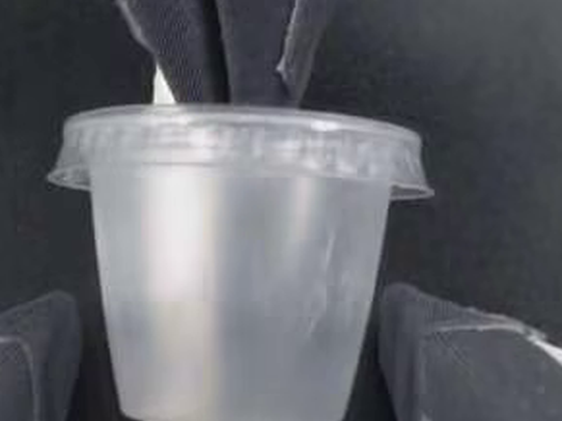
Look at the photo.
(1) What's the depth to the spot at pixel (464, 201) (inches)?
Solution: 6.7 inches.
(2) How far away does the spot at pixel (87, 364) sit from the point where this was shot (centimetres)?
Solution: 15.8 centimetres.
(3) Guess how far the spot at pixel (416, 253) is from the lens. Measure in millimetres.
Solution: 167 millimetres.
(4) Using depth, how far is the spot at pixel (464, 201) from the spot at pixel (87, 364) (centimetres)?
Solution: 5.6 centimetres.
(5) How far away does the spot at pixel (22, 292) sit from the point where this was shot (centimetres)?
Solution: 16.1 centimetres.
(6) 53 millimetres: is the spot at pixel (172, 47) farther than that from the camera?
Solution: Yes.
